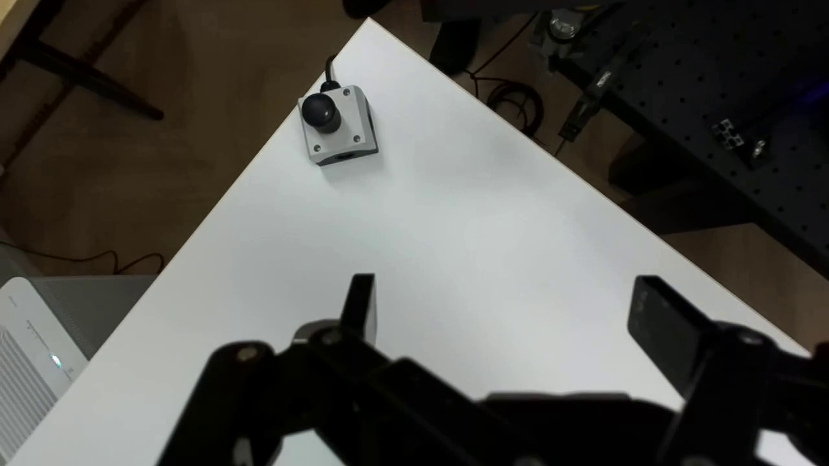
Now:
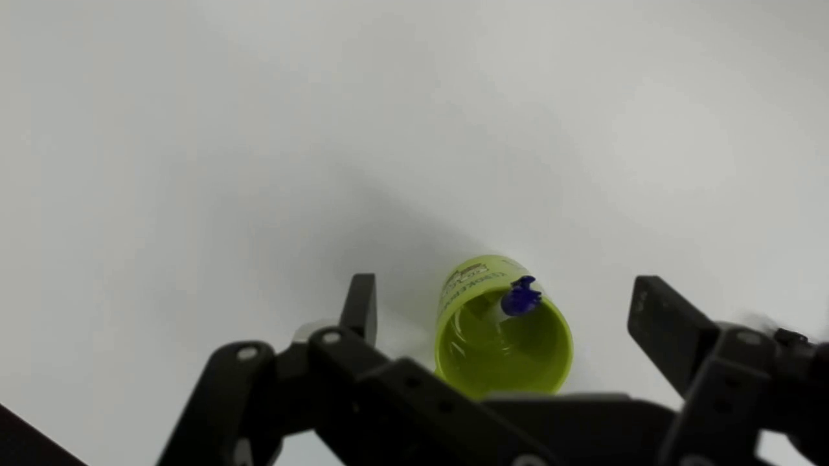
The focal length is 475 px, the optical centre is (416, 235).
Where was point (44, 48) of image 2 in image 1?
[165, 344]
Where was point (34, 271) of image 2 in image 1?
out of view
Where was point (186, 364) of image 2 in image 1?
out of view
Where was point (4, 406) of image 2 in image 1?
out of view
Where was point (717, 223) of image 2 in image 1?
out of view
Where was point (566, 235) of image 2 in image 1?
out of view
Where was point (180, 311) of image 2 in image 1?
out of view
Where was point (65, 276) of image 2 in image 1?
out of view
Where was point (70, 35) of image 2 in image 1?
[182, 338]
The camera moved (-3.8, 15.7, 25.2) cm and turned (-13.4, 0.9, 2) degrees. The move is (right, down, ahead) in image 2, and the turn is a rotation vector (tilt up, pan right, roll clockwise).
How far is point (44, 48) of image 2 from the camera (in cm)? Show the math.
Match in image 1: (165, 344)
Lens distortion: small
With the camera's turn undone = (165, 344) rotated by (13.4, -0.9, -2) degrees = (164, 240)
Disparity in y = 240 − 48 = 192 px
Pixels from centre = 240 − 235 = 5 px
Depth = (focal length × move down − pixels from centre × move ahead) ÷ disparity = (475 × 15.7 − 5 × 25.2) ÷ 192 = (7457.5 − 126) ÷ 192 = 7331.5 ÷ 192 = 38.2 cm
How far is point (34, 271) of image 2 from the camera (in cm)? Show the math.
Match in image 1: out of view, so can't triangulate
Depth ≈ 41.6 cm
